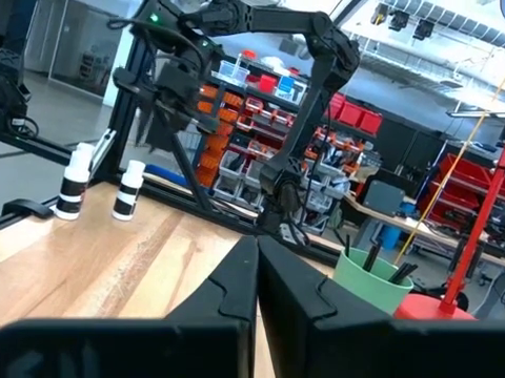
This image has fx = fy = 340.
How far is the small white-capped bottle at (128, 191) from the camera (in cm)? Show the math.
Real size ≈ 10.5 cm
Edges: (120, 220), (138, 160)
Size in pixels = sqrt((138 - 120)^2 + (220 - 160)^2) = 63 px
Depth = focal length * real size / size in pixels = 340 * 10.5 / 63 = 56.7 cm
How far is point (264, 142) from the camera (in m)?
2.414
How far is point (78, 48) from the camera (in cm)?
465.5
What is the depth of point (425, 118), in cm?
439.6
